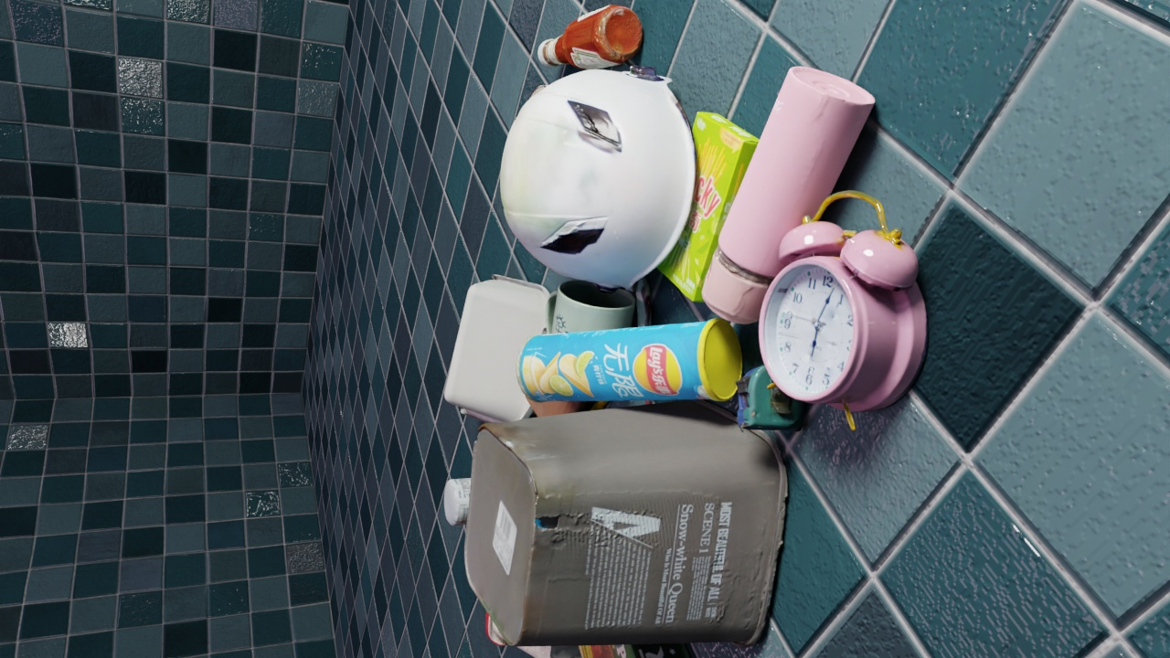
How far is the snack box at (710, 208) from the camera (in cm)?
77.4
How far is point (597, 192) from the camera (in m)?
0.774
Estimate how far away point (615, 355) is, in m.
0.743
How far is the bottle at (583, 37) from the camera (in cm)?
97.9
